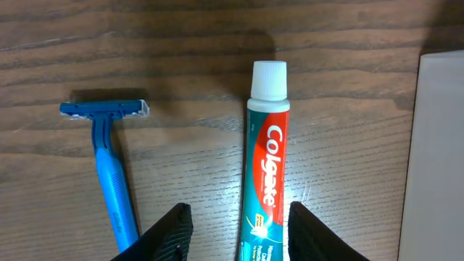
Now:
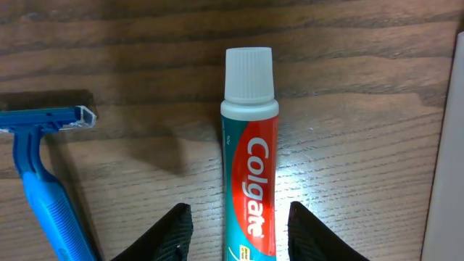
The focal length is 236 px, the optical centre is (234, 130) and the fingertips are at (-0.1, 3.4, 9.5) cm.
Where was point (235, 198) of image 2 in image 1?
[255, 173]
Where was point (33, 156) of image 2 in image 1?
[106, 136]
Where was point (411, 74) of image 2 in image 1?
[387, 84]
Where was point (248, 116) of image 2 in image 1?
[268, 109]
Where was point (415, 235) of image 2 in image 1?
[394, 216]
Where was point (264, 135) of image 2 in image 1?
[280, 124]
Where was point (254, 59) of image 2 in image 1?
[274, 69]
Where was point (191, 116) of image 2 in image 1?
[222, 111]
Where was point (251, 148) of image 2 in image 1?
[269, 133]
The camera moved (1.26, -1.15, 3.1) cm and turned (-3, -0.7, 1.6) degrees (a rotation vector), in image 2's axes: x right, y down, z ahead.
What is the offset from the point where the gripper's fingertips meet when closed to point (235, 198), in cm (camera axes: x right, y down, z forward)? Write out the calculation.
In image 1: (255, 173)
Lens distortion: small
Without the rotation = (255, 173) rotated by (3, 0.7, -1.6) degrees = (259, 160)
Parallax in y = 160 − 198 = -38 px
Pixels from centre = 160 − 130 = 30 px
Depth = (focal length × move down − pixels from centre × move ahead) / parallax = (236 × (-1.15) − 30 × 3.1) / (-38) = (-271.4 − 93) / (-38) = -364.4 / (-38) = 9.6 cm
Right of the camera = (x − centre x) × depth / focal length = (235 − 234) × 9.6 / 236 = 0.0 cm
Down from the camera = (y − centre y) × depth / focal length = (198 − 130) × 9.6 / 236 = 2.8 cm
From the fingertips = (right, down, depth) − fingertips = (0.0, 2.8, 9.6) − (-0.1, 3.4, 9.5) = (0.1, -0.6, 0.1) cm
Is that point where the fingertips would close? yes
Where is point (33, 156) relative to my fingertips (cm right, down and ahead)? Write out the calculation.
In image 1: (106, 136)
Lens distortion: small
Without the rotation = (106, 136) rotated by (3, 0.7, -1.6) degrees = (110, 127)
Parallax in x = 110 − 33 = 77 px
Pixels from centre = 110 − 234 = -124 px
Depth = (focal length × move right − pixels from centre × move ahead) / parallax = (236 × 1.26 − (-124) × 3.1) / 77 = (297.36 − (-384.4)) / 77 = 681.76 / 77 = 8.9 cm
Right of the camera = (x − centre x) × depth / focal length = (33 − 234) × 8.9 / 236 = -7.6 cm
Down from the camera = (y − centre y) × depth / focal length = (156 − 130) × 8.9 / 236 = 1.0 cm
From the fingertips = (right, down, depth) − fingertips = (-7.6, 1.0, 8.9) − (-0.1, 3.4, 9.5) = (-7.5, -2.4, -0.6) cm
Is that point where the fingertips would close? no
